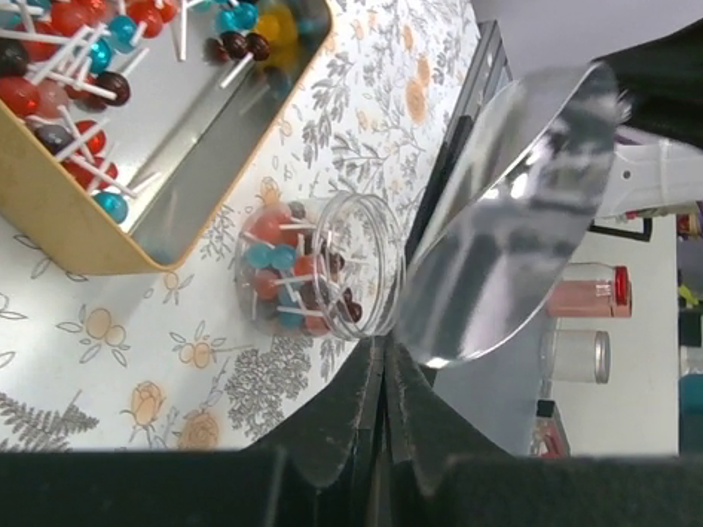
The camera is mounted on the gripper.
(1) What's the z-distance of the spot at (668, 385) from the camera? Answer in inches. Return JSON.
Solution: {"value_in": 90.8}
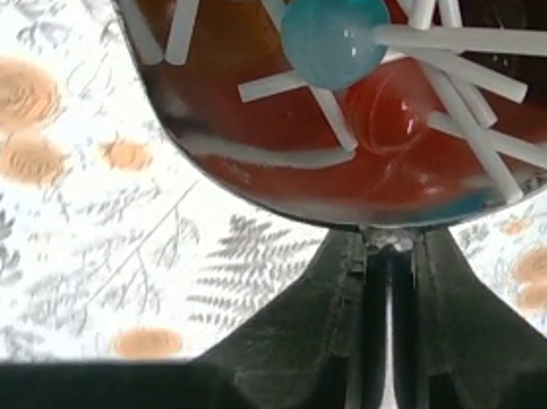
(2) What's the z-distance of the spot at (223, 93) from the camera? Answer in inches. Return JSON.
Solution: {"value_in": 4.4}
